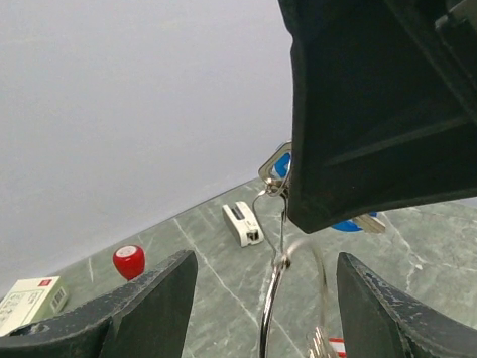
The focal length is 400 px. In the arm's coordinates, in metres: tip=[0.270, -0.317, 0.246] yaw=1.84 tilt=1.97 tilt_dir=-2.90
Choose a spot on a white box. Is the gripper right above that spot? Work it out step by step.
White box: at (34, 299)
Going straight down, the gripper lands at: (284, 265)
Offset right in the image ≈ -0.313 m
Offset up in the image ≈ 0.232 m (measured parallel to the ground, though from here the point appears below the landing spot)
Image right, in the arm's axes = (cos(yaw), sin(yaw)) = (cos(1.84), sin(1.84)) = (-0.266, 0.964)
Image up, in the arm's axes = (-sin(yaw), cos(yaw)) = (-0.964, -0.266)
Move = offset right · image right + offset up · image up = -0.313 · (-0.266, 0.964) + 0.232 · (-0.964, -0.266) = (-0.140, -0.363) m
Target = tip + move = (0.270, -0.317) + (-0.140, -0.363) = (0.130, -0.680) m
Length of the move = √((-0.140)² + (-0.363)²) = 0.389 m
Lined up (within 0.02 m)? 0.389 ≥ 0.02, so no
